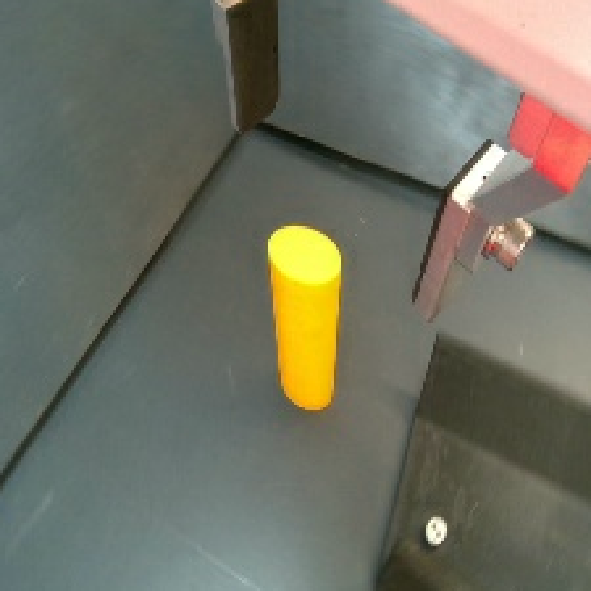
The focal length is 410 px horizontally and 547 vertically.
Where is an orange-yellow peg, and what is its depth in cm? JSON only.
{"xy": [306, 263], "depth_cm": 18.3}
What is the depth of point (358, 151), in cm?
35.3
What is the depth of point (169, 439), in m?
0.250
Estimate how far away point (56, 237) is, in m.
0.264
